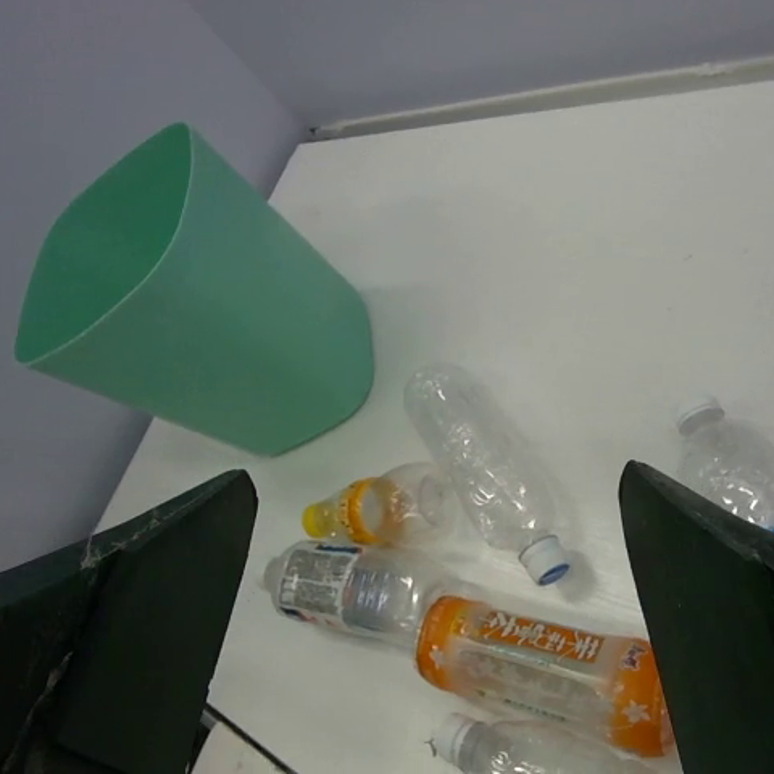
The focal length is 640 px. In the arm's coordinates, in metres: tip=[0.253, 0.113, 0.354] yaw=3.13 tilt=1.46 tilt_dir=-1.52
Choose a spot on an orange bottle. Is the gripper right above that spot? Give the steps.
Orange bottle: at (590, 681)
Where the gripper would land: (719, 672)
Gap right in the picture: about -0.063 m
Gap up in the picture: about -0.007 m
Picture right, in the arm's axes = (cos(yaw), sin(yaw)) = (cos(3.13), sin(3.13)) = (-1.000, 0.012)
Picture up, in the arm's axes = (-sin(yaw), cos(yaw)) = (-0.012, -1.000)
Move = gap right * picture right + gap up * picture up = -0.063 * (-1.000, 0.012) + (-0.007) * (-0.012, -1.000) = (0.063, 0.006) m
New position = tip + move = (0.253, 0.113) + (0.063, 0.006) = (0.316, 0.119) m
Length of the move = sqrt(0.063^2 + 0.006^2) = 0.063 m
Lined up (within 0.02 m)? 0.063 >= 0.02, so no
